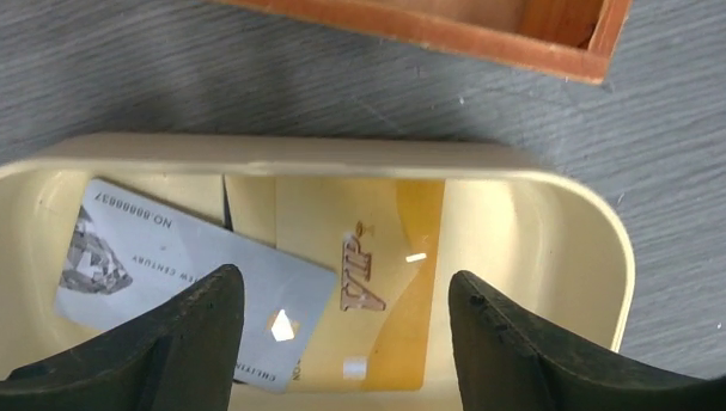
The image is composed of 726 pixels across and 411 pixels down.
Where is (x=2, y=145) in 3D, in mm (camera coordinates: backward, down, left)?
(-159, -19, 113)

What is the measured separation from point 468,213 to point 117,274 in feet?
0.40

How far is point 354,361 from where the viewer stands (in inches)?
7.45

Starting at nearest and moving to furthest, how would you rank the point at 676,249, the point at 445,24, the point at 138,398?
the point at 138,398 → the point at 445,24 → the point at 676,249

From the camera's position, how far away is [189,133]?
16.3 centimetres

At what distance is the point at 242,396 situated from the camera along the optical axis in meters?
0.19

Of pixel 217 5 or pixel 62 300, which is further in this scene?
pixel 62 300

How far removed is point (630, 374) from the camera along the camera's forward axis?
7.1 centimetres

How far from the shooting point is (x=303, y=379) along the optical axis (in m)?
0.19

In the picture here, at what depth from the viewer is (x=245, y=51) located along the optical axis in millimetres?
157

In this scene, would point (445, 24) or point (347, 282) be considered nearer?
point (445, 24)

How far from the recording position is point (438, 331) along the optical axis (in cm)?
18.9

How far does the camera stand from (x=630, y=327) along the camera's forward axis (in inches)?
8.01

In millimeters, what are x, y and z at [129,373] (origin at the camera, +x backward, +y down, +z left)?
(-74, 25, 34)

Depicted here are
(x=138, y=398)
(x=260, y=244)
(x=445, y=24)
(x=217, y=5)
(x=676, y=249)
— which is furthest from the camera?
(x=676, y=249)

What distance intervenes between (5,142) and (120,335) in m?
0.10

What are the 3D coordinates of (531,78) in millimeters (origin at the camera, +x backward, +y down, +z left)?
(-168, -41, -54)

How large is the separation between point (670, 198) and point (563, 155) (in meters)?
0.04

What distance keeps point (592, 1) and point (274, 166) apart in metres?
0.08

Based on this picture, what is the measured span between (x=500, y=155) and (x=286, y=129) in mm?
67

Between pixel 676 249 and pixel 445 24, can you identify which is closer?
pixel 445 24

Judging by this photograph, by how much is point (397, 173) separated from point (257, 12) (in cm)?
6.8

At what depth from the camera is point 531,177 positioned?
5.20 inches
